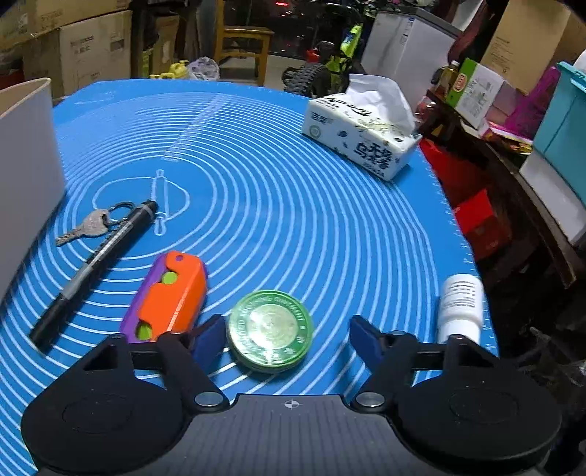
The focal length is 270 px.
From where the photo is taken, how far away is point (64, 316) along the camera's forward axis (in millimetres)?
129

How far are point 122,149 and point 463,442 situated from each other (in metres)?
0.35

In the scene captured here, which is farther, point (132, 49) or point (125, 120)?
point (132, 49)

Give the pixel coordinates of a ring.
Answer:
(130, 205)

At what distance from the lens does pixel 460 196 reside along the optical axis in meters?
0.82

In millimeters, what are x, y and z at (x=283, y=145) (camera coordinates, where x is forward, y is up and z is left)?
(308, 135, 12)

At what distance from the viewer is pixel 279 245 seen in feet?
0.70

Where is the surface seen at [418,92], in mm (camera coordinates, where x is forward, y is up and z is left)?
(1033, 795, -600)

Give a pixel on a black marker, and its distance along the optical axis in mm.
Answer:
[99, 264], 155 mm

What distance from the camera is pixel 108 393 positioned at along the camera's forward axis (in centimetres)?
5.1

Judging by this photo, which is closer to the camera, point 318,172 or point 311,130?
point 318,172

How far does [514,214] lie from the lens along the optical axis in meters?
0.63

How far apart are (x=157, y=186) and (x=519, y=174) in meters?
0.81

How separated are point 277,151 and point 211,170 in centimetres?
8.5

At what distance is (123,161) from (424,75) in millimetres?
1315

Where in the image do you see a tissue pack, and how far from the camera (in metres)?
[361,139], 0.289 metres

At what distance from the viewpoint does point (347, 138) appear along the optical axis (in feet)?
0.98

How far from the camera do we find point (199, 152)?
0.27 meters

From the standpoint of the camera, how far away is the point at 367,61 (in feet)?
4.21

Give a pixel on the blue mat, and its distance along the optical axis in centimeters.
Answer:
(293,205), 24.4 centimeters

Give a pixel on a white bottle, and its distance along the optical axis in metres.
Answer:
(460,306), 0.171 metres

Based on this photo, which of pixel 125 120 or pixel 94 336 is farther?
pixel 125 120
